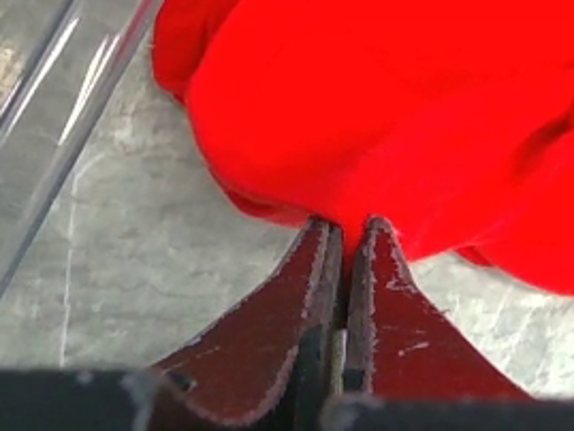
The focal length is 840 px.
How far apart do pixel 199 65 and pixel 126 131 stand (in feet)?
0.100

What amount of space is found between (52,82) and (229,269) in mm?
83

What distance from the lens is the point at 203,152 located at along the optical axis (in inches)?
10.30

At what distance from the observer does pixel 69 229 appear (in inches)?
10.39

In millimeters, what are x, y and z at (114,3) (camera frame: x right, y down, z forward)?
(-53, -65, 259)

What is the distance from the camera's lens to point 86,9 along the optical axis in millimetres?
256

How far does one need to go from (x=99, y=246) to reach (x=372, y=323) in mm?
186

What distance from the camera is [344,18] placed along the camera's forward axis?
284mm

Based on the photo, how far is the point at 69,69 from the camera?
0.842 feet

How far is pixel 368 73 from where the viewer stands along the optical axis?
11.29 inches

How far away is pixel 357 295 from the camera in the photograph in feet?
0.355

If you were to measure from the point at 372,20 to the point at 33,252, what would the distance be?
13.4cm

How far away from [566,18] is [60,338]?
22.0cm

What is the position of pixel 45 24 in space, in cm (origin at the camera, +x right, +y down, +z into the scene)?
(-7.1, -5.7, 25.2)

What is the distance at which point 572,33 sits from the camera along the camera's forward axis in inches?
12.62

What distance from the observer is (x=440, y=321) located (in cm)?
9.6

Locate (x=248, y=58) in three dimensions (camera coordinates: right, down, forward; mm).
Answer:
(-12, -50, 267)

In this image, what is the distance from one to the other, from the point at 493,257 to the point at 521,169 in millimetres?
36
